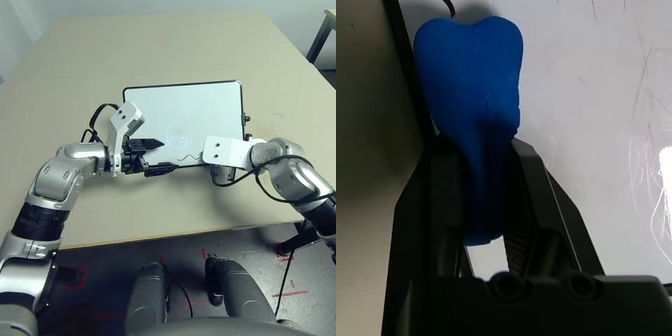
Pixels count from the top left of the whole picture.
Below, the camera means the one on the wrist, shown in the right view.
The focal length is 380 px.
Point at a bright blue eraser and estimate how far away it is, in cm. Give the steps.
Position in the image: (469, 93)
Endpoints: (467, 25), (475, 244)
Apparent span = √((475 - 467)² + (244 - 25)²) = 219 px
True span ≈ 6.8 cm
Distance = focal length · true span / apparent span = 380 · 6.8 / 219 = 11.8 cm
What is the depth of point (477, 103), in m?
0.118
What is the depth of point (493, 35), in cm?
12.0
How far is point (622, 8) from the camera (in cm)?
14.1
